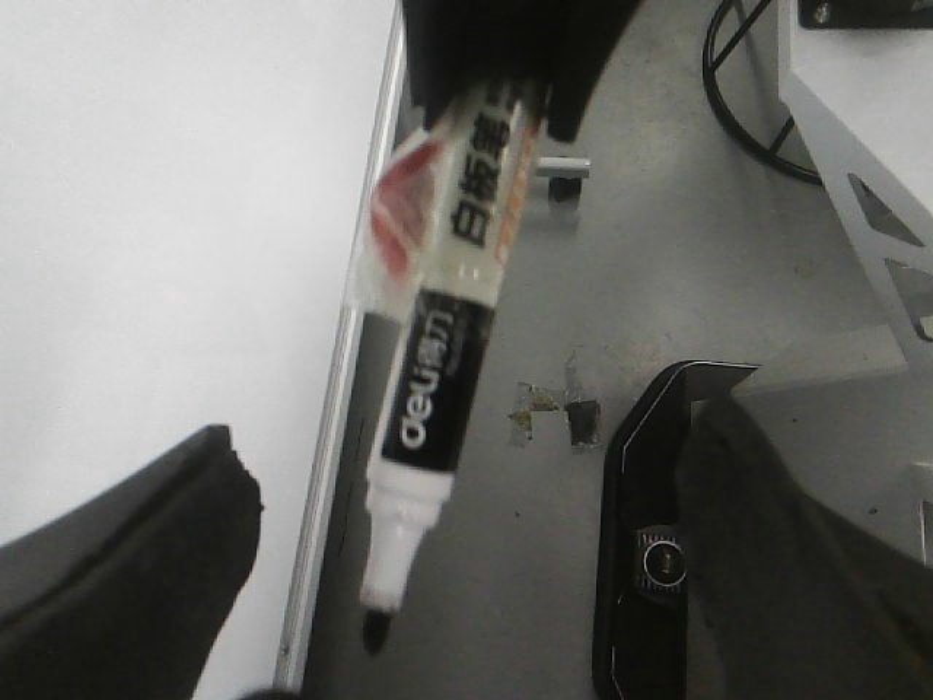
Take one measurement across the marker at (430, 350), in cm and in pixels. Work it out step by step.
Real size ≈ 1.5 cm
Edges: (398, 343), (482, 362)
Size in pixels = √((482 - 398)² + (362 - 343)²) = 86 px
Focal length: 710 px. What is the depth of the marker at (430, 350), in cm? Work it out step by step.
Distance from the camera = focal length × real size / size in pixels = 710 × 1.5 / 86 = 12.4 cm
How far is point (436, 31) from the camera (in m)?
0.114
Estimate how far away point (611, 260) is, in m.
1.188
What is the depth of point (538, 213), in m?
1.227
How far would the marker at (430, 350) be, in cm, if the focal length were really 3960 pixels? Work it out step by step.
Distance from the camera = focal length × real size / size in pixels = 3960 × 1.5 / 86 = 69.1 cm
